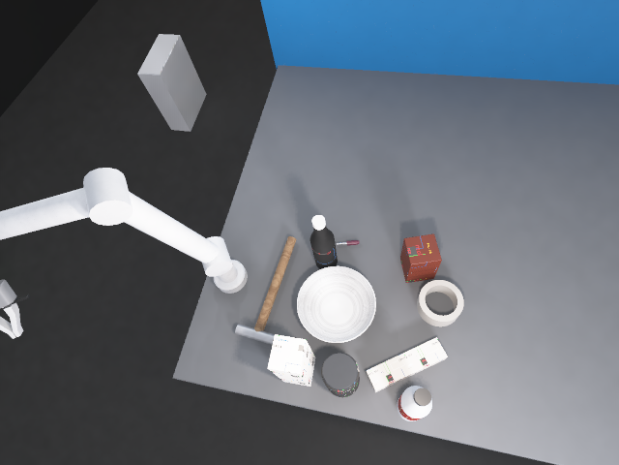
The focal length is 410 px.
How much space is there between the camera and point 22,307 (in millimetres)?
2229

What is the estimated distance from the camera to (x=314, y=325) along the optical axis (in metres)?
1.038

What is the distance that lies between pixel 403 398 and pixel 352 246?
44.2 cm

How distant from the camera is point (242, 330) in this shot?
1.044m

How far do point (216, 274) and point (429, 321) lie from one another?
1.752 feet

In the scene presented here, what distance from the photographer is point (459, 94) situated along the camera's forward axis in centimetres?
134.8

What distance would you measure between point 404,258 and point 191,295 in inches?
56.04

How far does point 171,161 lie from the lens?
2578 mm

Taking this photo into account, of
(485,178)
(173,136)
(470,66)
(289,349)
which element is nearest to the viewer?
(289,349)

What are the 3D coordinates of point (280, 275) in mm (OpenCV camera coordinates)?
(-77, 115, 1105)

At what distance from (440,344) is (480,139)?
657 mm

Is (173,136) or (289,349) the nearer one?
(289,349)

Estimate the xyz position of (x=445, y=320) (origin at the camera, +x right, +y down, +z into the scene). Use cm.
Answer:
(32.2, 20.7, 97.7)

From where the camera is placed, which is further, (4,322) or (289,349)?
(4,322)

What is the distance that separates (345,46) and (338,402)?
110.0cm

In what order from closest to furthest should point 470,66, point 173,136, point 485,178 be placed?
point 485,178 → point 470,66 → point 173,136

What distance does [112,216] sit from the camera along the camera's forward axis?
2.287ft

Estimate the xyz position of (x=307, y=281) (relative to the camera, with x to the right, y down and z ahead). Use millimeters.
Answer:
(-6, 125, 1058)

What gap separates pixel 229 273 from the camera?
1.061m

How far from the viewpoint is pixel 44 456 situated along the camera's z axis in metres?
1.870

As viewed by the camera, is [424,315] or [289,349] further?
[424,315]

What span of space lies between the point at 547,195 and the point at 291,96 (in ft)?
2.828

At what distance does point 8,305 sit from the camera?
0.915 metres
